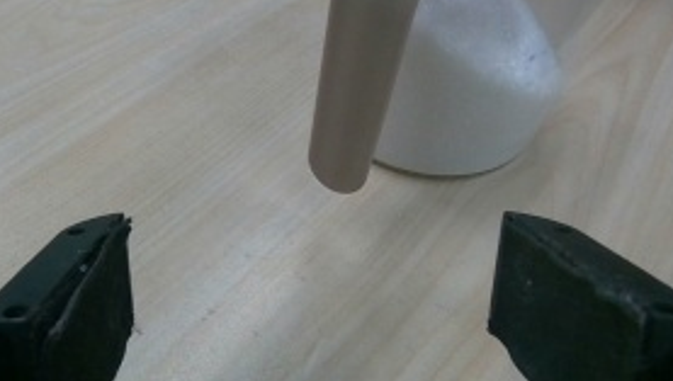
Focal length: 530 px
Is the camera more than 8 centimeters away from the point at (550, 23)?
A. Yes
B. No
A
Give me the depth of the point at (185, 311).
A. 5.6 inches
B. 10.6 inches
A
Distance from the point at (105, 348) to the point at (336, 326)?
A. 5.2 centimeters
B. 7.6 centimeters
B
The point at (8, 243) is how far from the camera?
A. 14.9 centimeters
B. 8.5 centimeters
A
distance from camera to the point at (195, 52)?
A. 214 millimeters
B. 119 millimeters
A
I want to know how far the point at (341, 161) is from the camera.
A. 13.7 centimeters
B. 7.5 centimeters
A
